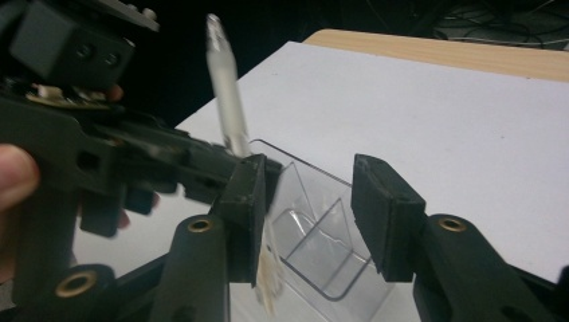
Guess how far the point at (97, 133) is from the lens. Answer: Around 11.6 centimetres.
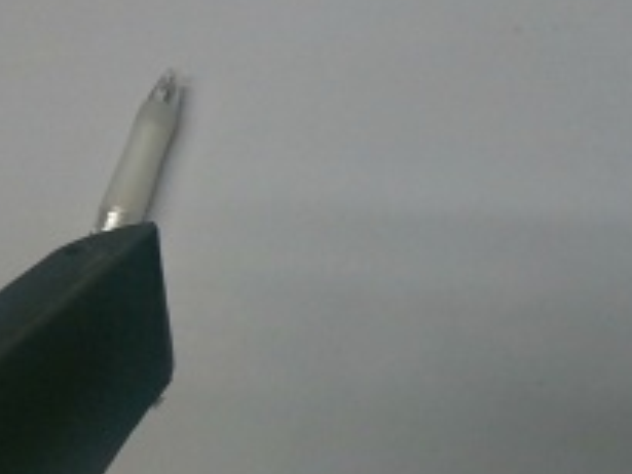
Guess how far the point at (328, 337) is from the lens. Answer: Around 17.5 centimetres.
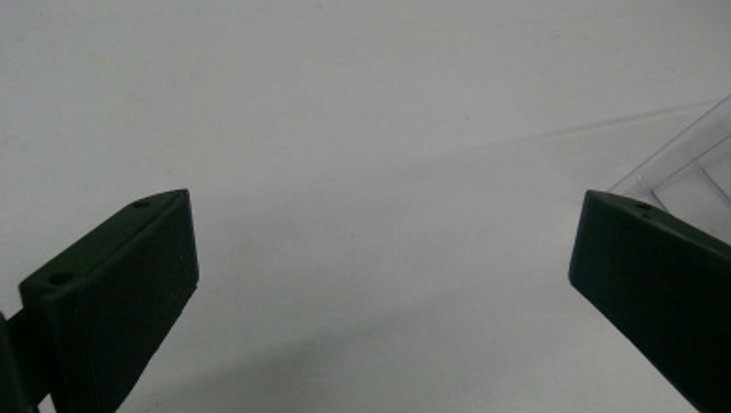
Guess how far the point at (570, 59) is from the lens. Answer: Around 24.7 centimetres.
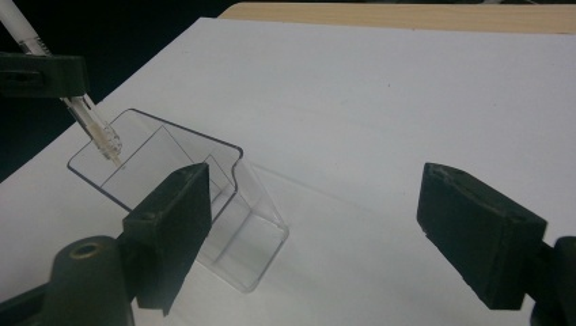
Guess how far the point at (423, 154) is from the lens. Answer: Around 24.7 centimetres.
